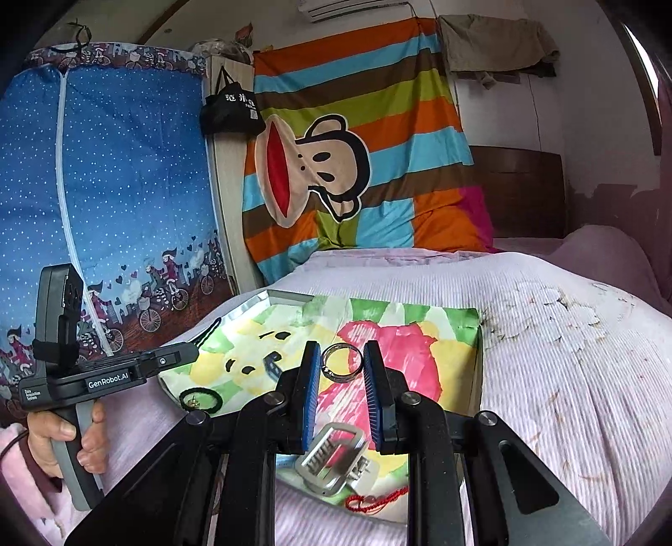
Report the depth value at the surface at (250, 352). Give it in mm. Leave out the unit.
336
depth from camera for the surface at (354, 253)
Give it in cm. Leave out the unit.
115.4
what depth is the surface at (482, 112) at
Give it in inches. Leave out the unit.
44.0
